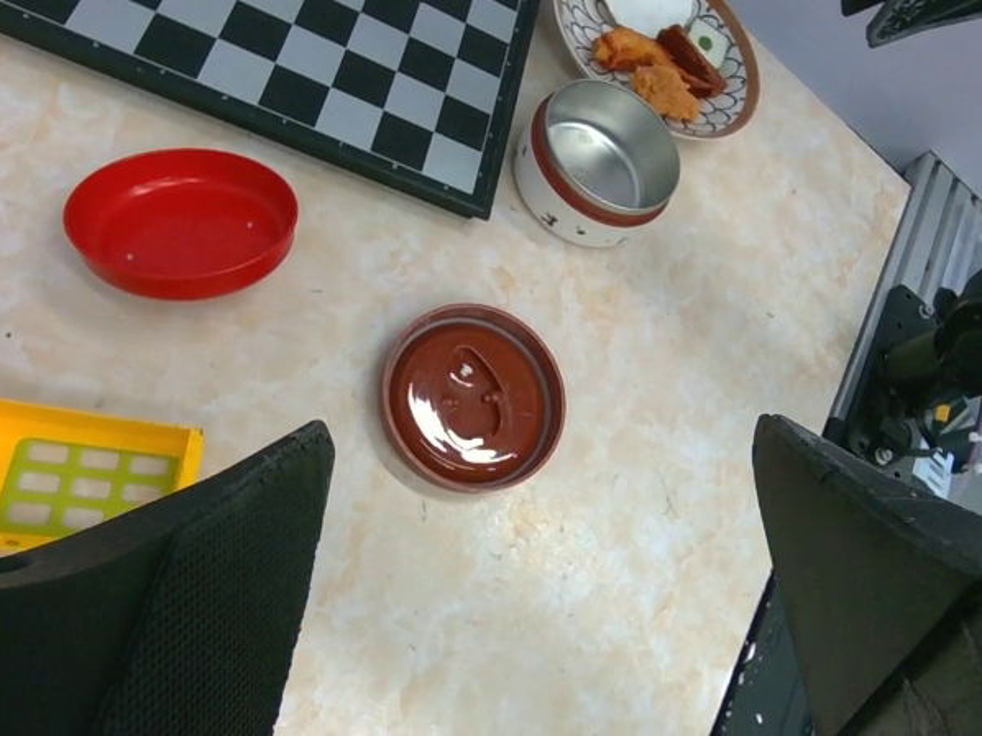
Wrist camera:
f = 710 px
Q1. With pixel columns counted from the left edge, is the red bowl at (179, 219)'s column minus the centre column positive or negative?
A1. negative

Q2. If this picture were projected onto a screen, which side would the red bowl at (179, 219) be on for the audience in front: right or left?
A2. left

